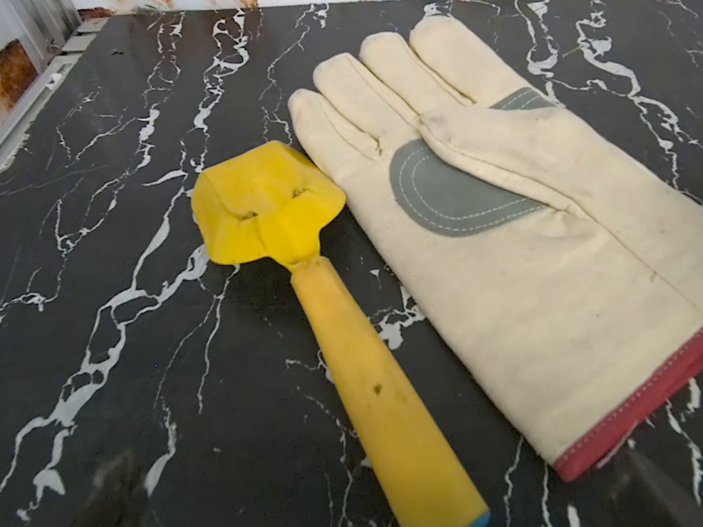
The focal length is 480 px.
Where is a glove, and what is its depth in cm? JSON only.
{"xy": [577, 278], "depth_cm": 20.3}
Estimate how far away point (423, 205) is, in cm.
23.1
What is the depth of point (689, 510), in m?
0.076
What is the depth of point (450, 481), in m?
0.142
